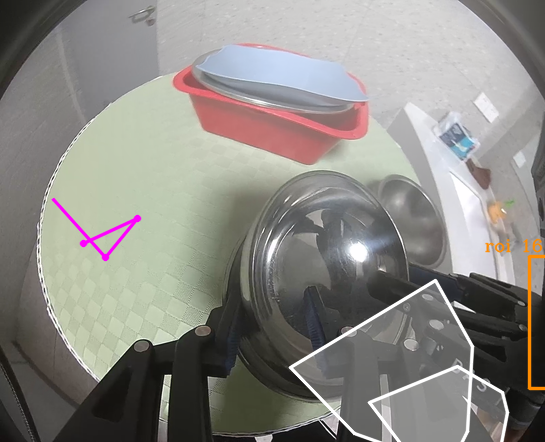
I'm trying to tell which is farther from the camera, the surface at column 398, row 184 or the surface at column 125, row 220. surface at column 398, row 184
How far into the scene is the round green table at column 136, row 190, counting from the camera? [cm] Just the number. 25.4
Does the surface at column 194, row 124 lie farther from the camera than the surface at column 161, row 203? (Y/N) Y
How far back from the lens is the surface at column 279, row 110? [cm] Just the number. 22.9
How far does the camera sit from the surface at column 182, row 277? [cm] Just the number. 23.2
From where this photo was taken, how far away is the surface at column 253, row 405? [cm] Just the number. 18.7
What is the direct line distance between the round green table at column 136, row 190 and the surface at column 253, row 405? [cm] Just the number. 30.7
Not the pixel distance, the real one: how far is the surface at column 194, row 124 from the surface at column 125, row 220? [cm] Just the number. 19.0
